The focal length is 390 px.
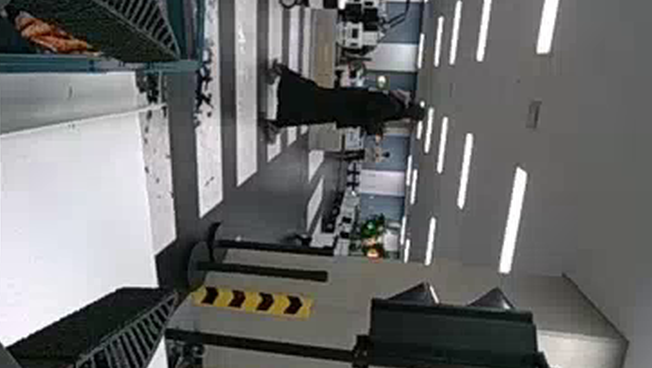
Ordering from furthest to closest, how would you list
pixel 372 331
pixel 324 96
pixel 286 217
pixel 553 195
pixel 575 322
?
pixel 286 217, pixel 324 96, pixel 553 195, pixel 575 322, pixel 372 331

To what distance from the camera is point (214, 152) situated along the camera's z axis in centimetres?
280.9

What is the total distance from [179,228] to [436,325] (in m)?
1.567

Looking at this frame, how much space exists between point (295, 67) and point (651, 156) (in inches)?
158.64

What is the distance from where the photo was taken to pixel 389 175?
15.131 meters

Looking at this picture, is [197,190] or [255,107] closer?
[197,190]

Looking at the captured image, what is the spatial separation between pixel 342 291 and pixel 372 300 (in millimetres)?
995

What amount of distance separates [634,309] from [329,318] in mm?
1811

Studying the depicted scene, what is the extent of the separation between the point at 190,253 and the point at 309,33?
449.3 centimetres

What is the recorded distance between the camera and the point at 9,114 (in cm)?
40.3

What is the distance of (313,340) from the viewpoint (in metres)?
2.603

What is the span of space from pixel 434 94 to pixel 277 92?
23.975 ft

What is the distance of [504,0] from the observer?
506.7 centimetres

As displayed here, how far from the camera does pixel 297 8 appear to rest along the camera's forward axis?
197.98 inches

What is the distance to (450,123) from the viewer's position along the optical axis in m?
7.983

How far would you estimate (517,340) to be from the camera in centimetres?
171.0

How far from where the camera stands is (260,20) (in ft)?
11.855

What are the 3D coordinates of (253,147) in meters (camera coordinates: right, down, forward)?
(-0.689, -0.355, 3.731)

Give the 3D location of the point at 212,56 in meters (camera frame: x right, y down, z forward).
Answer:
(-0.771, -0.865, 2.626)

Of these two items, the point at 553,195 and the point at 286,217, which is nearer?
the point at 553,195

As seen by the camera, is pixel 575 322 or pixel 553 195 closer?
pixel 575 322

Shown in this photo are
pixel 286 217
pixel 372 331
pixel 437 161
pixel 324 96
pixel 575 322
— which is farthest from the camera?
pixel 437 161

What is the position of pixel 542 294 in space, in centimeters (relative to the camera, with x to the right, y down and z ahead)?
(154.2, 79.2, 279.3)
